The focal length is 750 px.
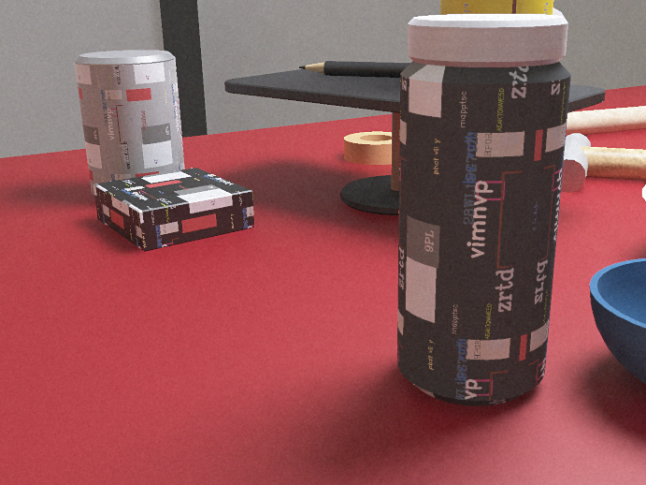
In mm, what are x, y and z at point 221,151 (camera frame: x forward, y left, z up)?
(760, 103, 92)

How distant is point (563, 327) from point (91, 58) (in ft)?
1.253

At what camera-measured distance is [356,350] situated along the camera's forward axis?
343mm

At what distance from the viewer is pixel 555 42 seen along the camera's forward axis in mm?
254

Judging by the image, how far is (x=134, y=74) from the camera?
545 millimetres

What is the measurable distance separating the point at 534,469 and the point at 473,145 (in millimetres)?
113

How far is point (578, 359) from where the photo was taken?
0.330 metres

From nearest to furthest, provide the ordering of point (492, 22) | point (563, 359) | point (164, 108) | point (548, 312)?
1. point (492, 22)
2. point (548, 312)
3. point (563, 359)
4. point (164, 108)

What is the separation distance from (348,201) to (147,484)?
1.097 ft

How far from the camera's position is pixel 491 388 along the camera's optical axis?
0.286 m

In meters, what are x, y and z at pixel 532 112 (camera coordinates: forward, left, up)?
(0.253, -0.071, 0.044)

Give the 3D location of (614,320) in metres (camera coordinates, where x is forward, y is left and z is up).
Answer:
(0.286, -0.112, -0.030)

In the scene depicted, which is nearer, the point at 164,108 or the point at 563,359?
the point at 563,359

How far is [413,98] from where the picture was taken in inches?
10.51

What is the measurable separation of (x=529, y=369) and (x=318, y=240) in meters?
0.224

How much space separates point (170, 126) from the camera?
57.5 cm

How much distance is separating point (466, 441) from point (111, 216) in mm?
326

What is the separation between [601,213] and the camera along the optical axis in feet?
1.747

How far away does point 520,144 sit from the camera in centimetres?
25.6

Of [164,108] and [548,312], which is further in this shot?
[164,108]

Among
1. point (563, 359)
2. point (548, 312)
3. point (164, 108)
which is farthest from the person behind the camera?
point (164, 108)

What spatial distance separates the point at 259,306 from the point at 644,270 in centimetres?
18.9

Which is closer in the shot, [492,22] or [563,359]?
[492,22]
